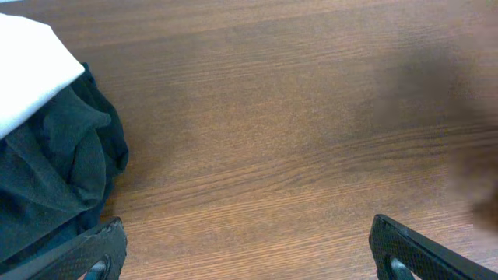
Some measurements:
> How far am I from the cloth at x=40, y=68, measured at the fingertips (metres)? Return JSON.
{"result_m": 0.206}
